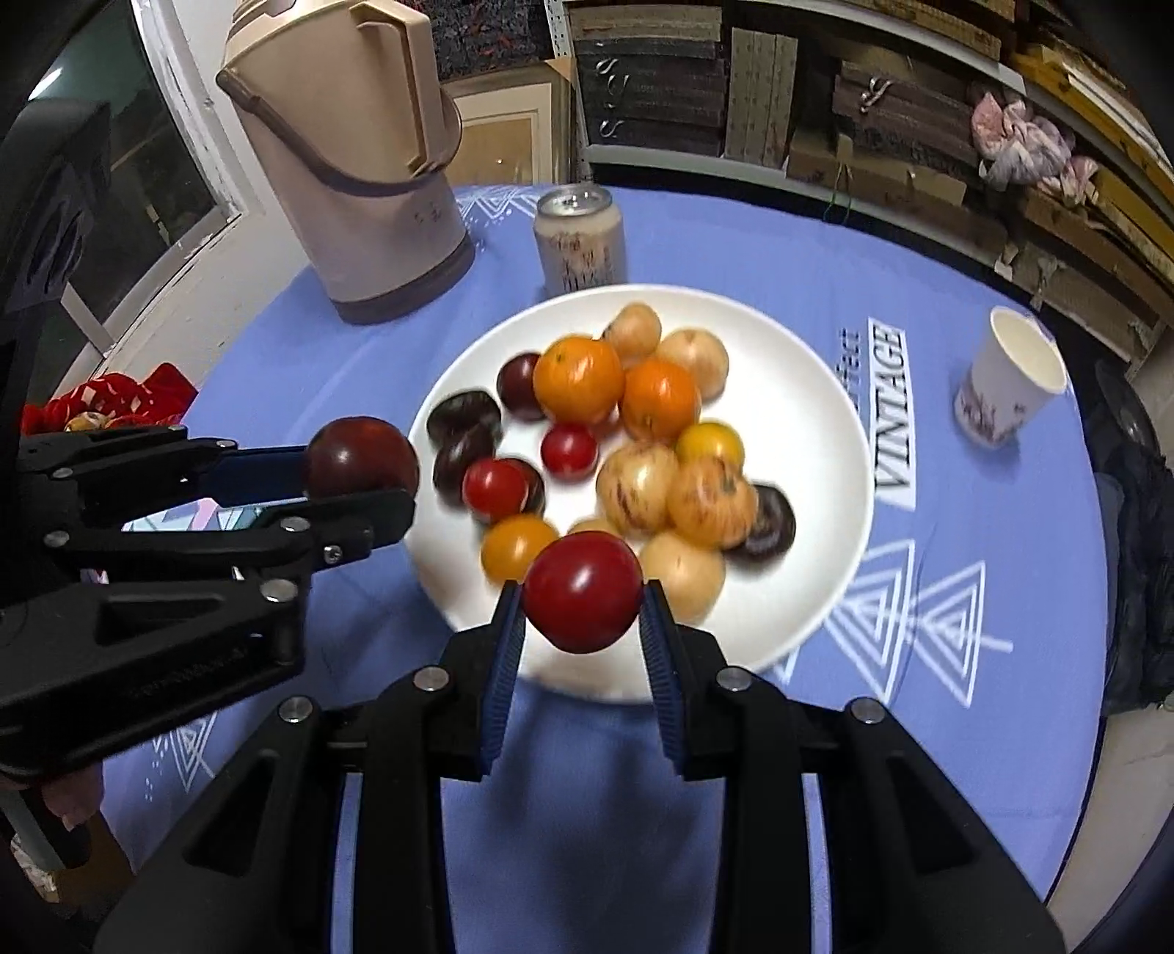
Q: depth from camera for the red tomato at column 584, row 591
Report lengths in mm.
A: 109mm
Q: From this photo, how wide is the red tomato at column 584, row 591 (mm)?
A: 32mm
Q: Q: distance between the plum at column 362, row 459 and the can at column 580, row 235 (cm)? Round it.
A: 23cm
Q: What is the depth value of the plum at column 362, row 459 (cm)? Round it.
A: 13cm
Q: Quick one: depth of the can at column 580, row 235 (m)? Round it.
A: 0.27m
